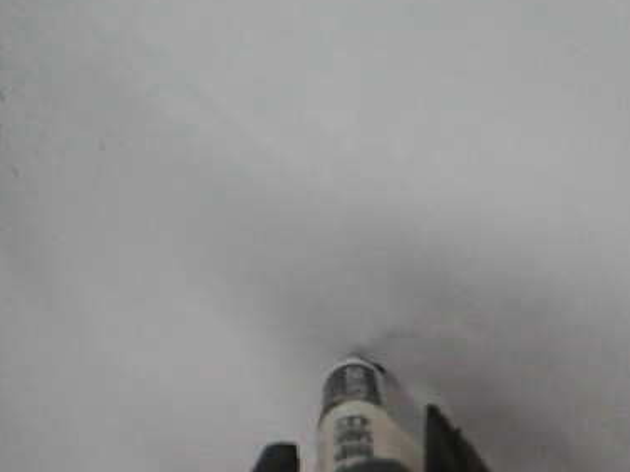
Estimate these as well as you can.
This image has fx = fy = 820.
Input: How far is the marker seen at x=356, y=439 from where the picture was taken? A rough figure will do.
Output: 13 cm
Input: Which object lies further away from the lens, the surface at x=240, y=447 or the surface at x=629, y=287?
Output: the surface at x=240, y=447
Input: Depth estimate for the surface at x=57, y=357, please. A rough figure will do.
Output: 34 cm
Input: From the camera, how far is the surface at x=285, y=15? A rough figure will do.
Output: 21 cm
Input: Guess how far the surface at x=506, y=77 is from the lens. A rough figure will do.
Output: 17 cm
